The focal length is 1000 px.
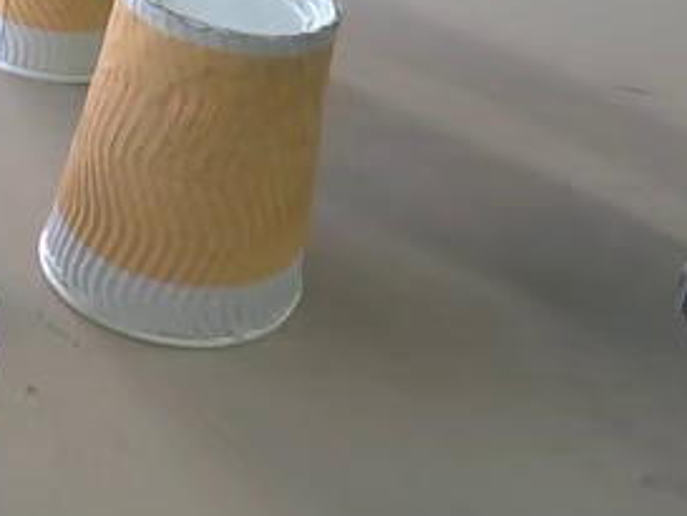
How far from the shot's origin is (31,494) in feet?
0.671

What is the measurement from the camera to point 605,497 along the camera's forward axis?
9.90 inches

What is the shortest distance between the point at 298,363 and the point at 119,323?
0.157ft

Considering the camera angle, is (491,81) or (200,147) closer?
(200,147)

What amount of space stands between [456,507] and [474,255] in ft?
0.359

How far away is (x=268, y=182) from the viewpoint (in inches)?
9.73

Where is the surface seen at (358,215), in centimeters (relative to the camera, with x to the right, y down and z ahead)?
(0.5, -1.4, 32.7)

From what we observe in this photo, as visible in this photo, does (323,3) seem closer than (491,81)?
Yes

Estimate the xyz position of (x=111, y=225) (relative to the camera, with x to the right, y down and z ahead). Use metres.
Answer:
(-0.059, -0.008, 0.247)

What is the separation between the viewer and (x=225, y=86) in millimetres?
231

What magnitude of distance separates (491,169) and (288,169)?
0.479 feet

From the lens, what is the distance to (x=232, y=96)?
0.232 meters

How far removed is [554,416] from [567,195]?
12.7 centimetres

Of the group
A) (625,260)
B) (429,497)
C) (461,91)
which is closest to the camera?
(429,497)

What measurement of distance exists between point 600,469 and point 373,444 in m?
0.061

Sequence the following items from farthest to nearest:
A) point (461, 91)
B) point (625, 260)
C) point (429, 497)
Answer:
point (461, 91) → point (625, 260) → point (429, 497)

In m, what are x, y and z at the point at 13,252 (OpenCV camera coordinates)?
(-0.091, -0.001, 0.267)

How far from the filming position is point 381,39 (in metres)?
0.453

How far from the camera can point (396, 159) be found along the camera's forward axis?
1.195ft

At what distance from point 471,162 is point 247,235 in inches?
5.87

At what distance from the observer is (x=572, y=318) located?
31.2 cm

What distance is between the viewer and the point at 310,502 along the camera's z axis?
224 mm
